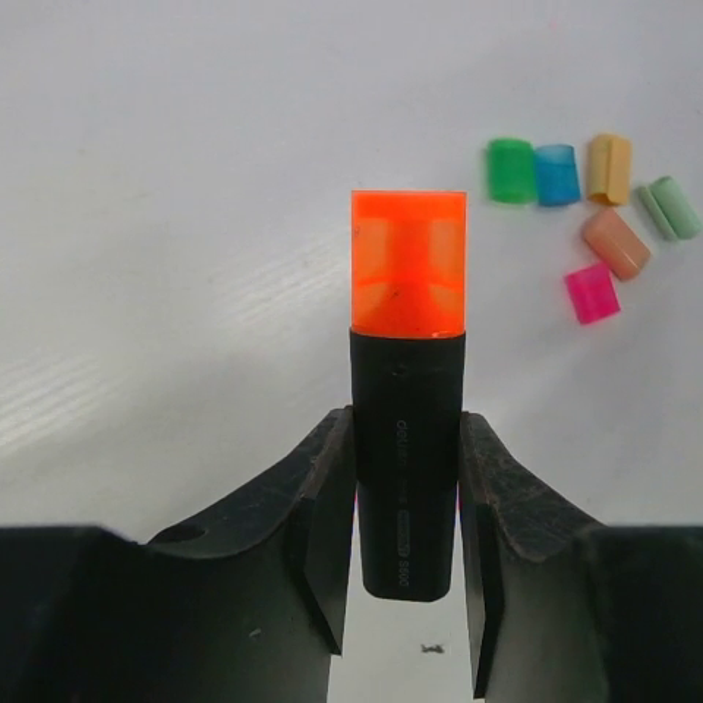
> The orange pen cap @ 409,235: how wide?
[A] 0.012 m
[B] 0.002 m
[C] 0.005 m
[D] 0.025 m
[D] 0.025 m
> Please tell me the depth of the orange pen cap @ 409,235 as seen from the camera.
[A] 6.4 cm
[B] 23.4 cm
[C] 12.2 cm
[C] 12.2 cm
